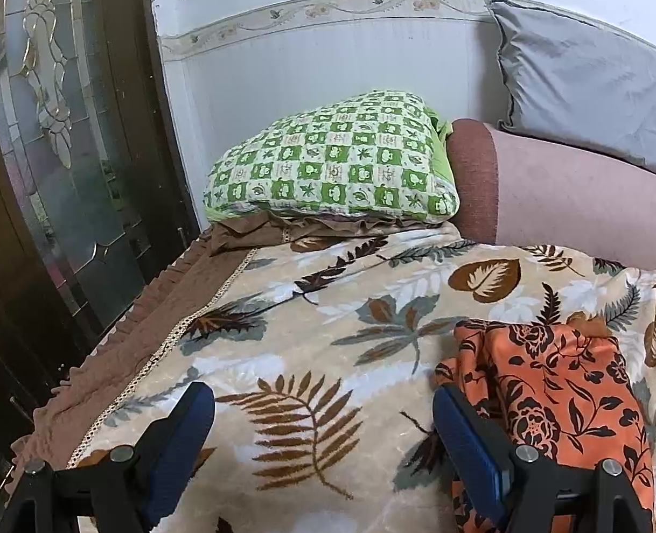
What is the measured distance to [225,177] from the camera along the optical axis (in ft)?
2.138

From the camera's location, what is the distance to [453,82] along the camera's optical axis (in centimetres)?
75.5

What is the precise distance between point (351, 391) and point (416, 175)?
15.51 inches

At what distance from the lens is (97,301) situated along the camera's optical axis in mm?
759

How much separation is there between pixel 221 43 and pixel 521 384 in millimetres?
1155

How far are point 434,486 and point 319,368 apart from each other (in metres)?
0.190

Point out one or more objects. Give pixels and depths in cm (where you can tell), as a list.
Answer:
- pink bolster [581,197]: 54.0 cm
- grey cushion [592,84]
- green checked pillow [339,165]: 59.5 cm

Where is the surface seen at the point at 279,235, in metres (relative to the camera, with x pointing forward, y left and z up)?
(0.597, 0.087, 0.058)

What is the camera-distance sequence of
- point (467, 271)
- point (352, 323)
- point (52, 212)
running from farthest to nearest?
point (52, 212) > point (467, 271) > point (352, 323)

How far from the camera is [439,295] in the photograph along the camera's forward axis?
473mm

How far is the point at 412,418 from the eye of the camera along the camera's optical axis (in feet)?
0.974

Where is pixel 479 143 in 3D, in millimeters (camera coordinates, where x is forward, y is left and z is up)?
(649, -335, 281)

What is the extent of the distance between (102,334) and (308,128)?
777 mm

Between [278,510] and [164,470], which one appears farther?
[278,510]

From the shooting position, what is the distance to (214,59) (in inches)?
35.09

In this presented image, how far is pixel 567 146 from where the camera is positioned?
0.599 meters

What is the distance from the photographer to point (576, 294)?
0.445m

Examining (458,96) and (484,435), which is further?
(458,96)
